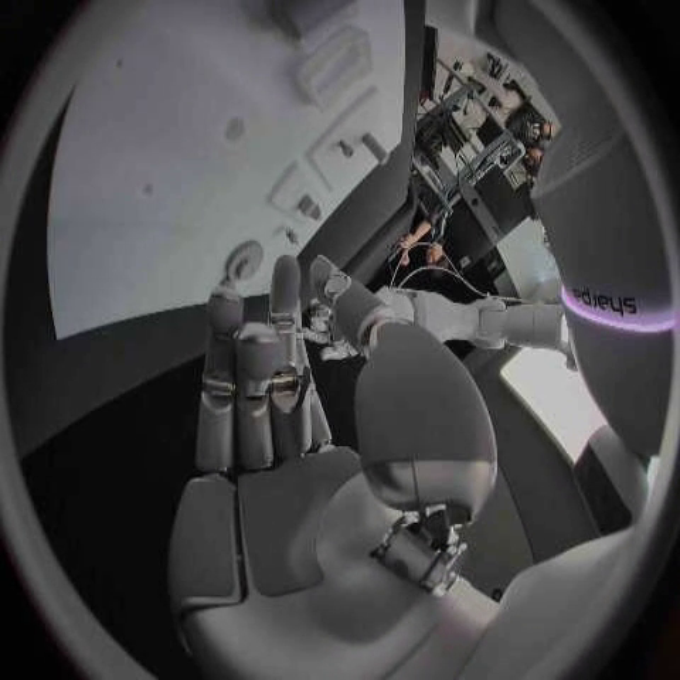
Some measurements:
Looking through the camera, the spot at pixel (347,150) is about 7.6 in away.
The photo places the spot at pixel (318,170) at a depth of 8.7 in.
The spot at pixel (441,313) appears at a camera distance of 15.6 in.
